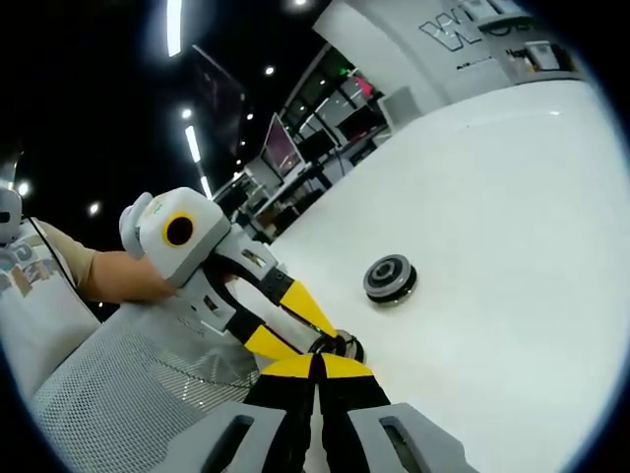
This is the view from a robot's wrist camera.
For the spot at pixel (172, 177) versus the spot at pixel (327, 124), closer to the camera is the spot at pixel (172, 177).
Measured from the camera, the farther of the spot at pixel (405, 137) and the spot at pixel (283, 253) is the spot at pixel (405, 137).
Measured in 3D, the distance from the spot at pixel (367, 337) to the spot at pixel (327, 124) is 429.3cm.
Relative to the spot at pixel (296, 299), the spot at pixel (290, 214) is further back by 326.7cm.
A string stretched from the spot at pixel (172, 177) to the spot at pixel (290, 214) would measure 238.5cm.
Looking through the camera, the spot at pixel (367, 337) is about 14.3cm away.
